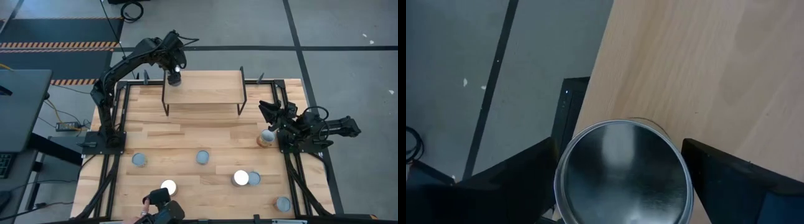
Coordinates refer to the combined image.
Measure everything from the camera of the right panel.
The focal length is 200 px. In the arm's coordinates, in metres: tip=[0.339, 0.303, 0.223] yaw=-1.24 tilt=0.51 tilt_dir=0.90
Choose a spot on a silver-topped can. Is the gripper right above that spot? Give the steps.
Silver-topped can: at (623, 173)
Going straight down, the gripper lands at: (624, 148)
Offset right in the image ≈ 0.002 m
Offset up in the image ≈ -0.010 m
Image right, in the arm's axes = (cos(yaw), sin(yaw)) = (cos(-1.24), sin(-1.24)) = (0.325, -0.946)
Image up, in the arm's axes = (-sin(yaw), cos(yaw)) = (0.946, 0.325)
Move = offset right · image right + offset up · image up = 0.002 · (0.325, -0.946) + (-0.010) · (0.946, 0.325) = (-0.009, -0.005) m
Goal = tip + move = (0.339, 0.303) + (-0.009, -0.005) = (0.330, 0.298) m
Distance to move = √((-0.009)² + (-0.005)²) = 0.010 m
Lined up (within 0.02 m)? 0.010 < 0.02, so yes
